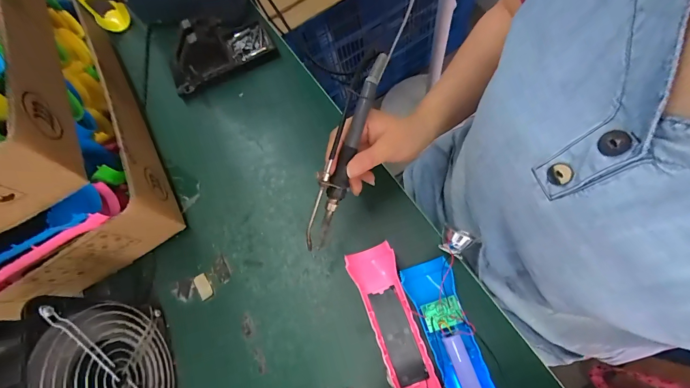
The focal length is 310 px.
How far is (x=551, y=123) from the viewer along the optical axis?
0.21 meters

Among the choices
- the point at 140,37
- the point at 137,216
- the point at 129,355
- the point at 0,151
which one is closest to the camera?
the point at 0,151

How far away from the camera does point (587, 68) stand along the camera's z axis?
7.42 inches

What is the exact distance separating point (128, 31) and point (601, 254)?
0.69 metres

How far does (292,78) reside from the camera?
1.626ft

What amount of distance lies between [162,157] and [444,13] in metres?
0.72

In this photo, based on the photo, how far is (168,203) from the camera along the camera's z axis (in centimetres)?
37.4

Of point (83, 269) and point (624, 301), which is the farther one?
point (83, 269)

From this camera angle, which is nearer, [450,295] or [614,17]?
[614,17]

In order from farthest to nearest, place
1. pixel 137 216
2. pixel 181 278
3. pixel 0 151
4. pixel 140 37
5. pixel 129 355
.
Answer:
1. pixel 140 37
2. pixel 181 278
3. pixel 137 216
4. pixel 129 355
5. pixel 0 151

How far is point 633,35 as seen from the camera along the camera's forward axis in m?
0.17

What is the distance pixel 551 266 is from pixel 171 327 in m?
0.38

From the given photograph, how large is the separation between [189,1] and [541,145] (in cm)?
51.4

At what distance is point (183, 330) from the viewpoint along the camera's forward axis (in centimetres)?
35.3

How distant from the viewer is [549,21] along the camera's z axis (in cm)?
20.6

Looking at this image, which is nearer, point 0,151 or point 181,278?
point 0,151

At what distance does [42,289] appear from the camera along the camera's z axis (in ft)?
1.08

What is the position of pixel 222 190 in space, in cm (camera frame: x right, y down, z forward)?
(-16.0, -0.4, 40.9)

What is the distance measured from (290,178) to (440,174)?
20.9 centimetres

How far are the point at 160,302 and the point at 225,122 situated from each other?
0.25 m

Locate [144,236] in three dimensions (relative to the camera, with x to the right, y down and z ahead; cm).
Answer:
(-22.8, 4.8, 35.5)

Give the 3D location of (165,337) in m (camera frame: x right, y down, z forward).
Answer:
(-0.202, 0.162, 0.351)

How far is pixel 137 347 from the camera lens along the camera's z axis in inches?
11.80
